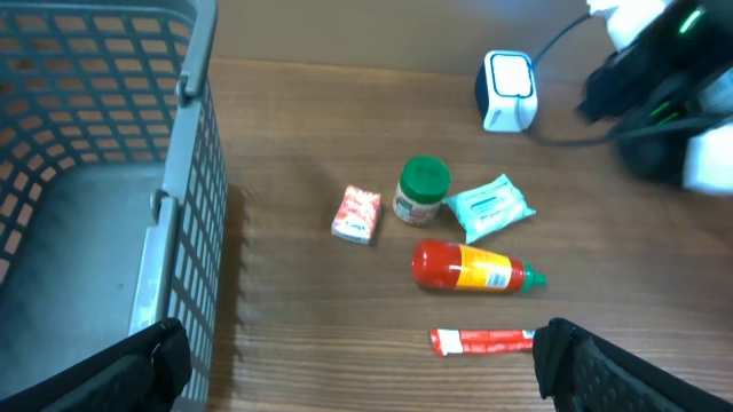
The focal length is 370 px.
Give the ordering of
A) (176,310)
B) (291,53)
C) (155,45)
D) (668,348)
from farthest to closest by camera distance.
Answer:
(291,53) > (668,348) > (155,45) > (176,310)

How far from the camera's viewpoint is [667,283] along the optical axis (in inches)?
21.13

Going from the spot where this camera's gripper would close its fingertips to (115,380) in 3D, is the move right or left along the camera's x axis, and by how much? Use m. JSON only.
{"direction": "left", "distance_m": 0.047}

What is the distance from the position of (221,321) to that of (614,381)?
1.488 feet

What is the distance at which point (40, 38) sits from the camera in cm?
37.7

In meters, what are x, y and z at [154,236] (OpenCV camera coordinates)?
(-0.116, 0.016, 0.200)

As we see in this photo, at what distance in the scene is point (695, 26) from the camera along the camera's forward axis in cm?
28.5

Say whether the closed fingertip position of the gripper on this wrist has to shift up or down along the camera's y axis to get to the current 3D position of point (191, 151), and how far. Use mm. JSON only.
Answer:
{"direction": "up", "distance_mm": 70}

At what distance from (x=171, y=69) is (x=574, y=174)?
2.050 ft

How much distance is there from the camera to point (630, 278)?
0.535m

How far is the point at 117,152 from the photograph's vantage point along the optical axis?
20.15 inches

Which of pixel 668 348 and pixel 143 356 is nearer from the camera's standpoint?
pixel 143 356

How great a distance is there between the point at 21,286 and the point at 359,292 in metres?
0.399

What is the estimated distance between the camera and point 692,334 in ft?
1.635

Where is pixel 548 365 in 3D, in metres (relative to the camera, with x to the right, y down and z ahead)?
(0.046, 0.041, 0.095)

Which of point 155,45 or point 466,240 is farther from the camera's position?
point 466,240

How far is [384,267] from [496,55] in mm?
424

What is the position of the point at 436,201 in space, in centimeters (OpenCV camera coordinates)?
(9.4, -0.6, 49.8)

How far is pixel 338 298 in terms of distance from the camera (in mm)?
479

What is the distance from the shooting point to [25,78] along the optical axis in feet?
1.334

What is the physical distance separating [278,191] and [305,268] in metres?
0.131

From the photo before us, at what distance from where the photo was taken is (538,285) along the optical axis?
49.4cm

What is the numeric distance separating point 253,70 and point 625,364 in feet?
2.424

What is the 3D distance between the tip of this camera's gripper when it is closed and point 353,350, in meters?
0.377

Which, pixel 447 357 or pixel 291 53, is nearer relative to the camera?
pixel 447 357

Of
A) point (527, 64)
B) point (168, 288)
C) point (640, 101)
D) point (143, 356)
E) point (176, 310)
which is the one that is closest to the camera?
point (143, 356)

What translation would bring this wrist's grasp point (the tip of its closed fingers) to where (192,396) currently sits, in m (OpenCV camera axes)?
(-0.150, 0.131, 0.223)
